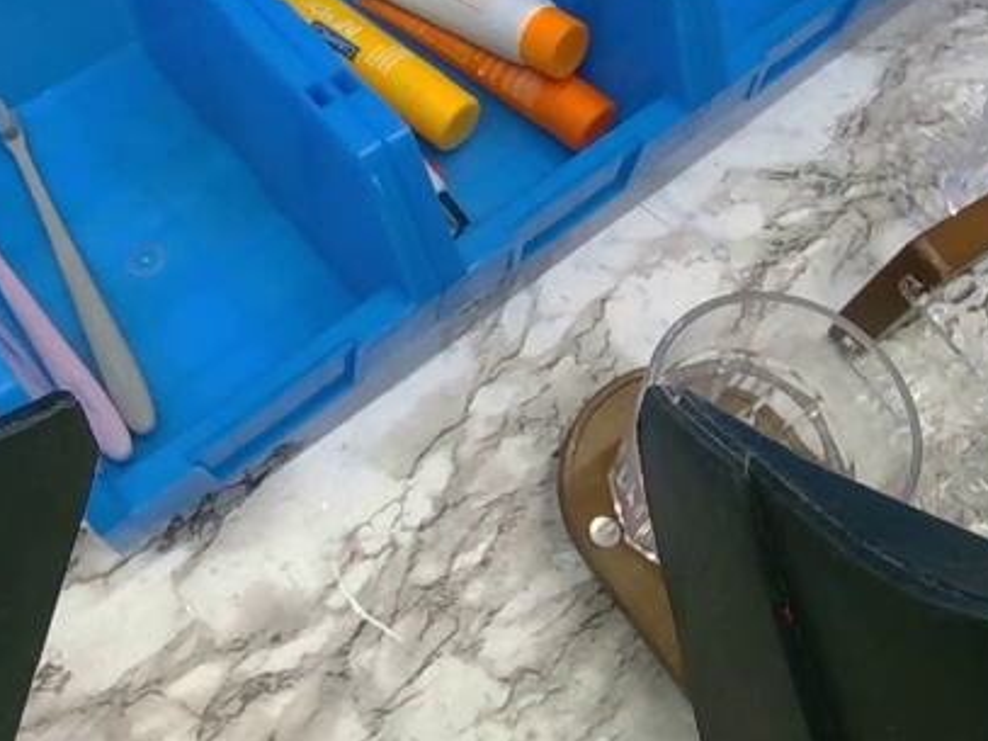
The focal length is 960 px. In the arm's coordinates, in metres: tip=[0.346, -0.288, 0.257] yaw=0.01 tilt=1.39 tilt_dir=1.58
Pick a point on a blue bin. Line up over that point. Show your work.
Blue bin: pixel (236, 217)
Where the gripper would land: (368, 655)
Offset right in the picture ≈ -0.063 m
Offset up in the picture ≈ 0.188 m
Picture right, in the arm's axes = (cos(yaw), sin(yaw)) = (cos(0.01), sin(0.01)) = (1.000, 0.010)
Picture up, in the arm's axes = (-sin(yaw), cos(yaw)) = (-0.010, 1.000)
Move = offset right * picture right + offset up * picture up = -0.063 * (1.000, 0.010) + 0.188 * (-0.010, 1.000) = (-0.065, 0.187) m
New position = tip + move = (0.346, -0.288) + (-0.065, 0.187) = (0.281, -0.101) m
Length of the move = sqrt((-0.065)^2 + 0.187^2) = 0.198 m
Lined up before moving (within 0.02 m)? 0.198 >= 0.02, so no
